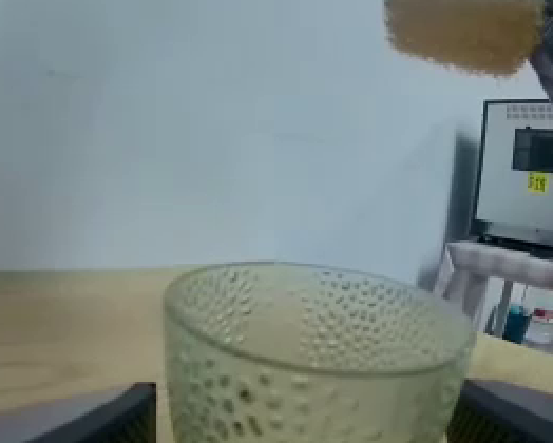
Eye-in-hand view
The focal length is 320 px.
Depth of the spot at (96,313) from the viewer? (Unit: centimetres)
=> 28.6
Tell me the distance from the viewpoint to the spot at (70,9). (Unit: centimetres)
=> 33.2
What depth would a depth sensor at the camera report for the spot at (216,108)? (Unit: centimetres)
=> 47.9
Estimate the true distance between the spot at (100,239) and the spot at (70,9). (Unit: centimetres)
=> 30.7
